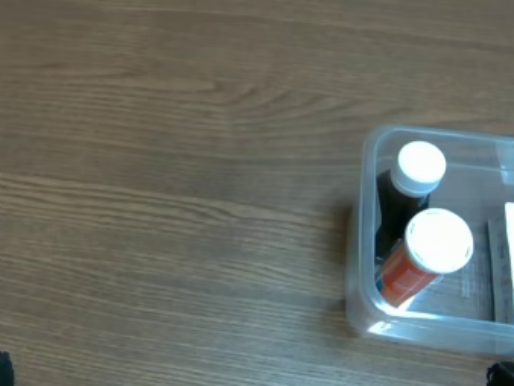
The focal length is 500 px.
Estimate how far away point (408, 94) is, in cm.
46.8
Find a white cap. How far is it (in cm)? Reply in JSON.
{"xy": [421, 164], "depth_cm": 29.8}
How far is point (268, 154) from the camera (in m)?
0.434
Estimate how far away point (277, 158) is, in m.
0.433
